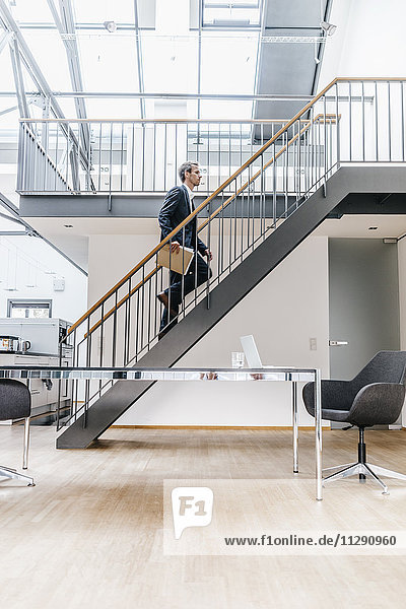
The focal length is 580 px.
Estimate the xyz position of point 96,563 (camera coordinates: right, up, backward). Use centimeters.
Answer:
(-40, -98, -220)

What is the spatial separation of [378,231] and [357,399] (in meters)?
4.21

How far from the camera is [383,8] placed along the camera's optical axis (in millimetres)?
7594

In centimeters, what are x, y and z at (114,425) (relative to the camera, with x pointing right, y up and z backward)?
(-111, -151, -725)

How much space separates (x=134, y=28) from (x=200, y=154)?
2329mm

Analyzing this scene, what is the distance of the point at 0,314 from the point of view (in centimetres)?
1236

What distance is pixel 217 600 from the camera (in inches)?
72.9

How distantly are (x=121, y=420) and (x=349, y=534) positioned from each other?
193 inches

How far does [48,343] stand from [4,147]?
14.0ft

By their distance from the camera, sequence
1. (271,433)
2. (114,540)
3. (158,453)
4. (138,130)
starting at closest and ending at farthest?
(114,540) → (158,453) → (271,433) → (138,130)

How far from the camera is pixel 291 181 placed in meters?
8.77

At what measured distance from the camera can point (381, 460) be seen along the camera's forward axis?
4.85 metres

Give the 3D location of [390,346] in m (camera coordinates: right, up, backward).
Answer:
(2.43, -0.55, -7.55)

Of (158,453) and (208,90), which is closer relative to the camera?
(158,453)

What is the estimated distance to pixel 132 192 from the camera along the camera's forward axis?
6598mm

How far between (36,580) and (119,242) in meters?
5.89

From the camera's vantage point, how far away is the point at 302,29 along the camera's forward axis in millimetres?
9414

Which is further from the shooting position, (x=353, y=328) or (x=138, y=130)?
(x=138, y=130)

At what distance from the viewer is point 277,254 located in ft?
16.9

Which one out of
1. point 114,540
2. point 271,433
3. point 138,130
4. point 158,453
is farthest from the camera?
point 138,130

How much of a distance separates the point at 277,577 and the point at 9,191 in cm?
1012

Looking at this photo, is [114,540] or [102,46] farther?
[102,46]

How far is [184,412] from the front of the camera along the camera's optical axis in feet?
23.9
